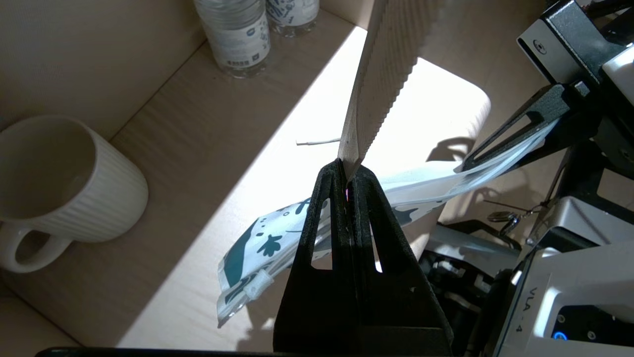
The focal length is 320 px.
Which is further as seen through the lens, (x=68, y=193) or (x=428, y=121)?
(x=428, y=121)

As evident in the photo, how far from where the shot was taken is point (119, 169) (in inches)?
11.04

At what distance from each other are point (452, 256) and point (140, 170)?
0.774 m

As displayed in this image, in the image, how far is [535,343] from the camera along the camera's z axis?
1.165ft

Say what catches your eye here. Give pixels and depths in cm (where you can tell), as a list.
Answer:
- zip slider (257,285)
- ribbed white mug (59,183): 29.1 cm
- comb (383,69)

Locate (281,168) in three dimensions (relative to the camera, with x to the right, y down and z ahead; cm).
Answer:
(-4.1, -1.7, 35.4)

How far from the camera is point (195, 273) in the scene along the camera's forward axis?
31.4 cm

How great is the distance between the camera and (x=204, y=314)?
301 millimetres

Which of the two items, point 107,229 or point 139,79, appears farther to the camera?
point 139,79

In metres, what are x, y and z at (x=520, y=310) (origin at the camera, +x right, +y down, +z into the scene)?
(0.260, 0.161, 0.410)

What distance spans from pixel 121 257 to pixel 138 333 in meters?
0.075

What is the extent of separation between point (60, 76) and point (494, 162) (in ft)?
1.147

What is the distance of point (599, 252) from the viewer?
1.093 feet

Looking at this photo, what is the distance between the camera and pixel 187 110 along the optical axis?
0.375 meters

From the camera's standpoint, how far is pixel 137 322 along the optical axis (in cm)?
29.6

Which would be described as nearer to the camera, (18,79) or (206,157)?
(18,79)

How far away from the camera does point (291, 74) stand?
398mm

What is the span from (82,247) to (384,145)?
1.095 feet
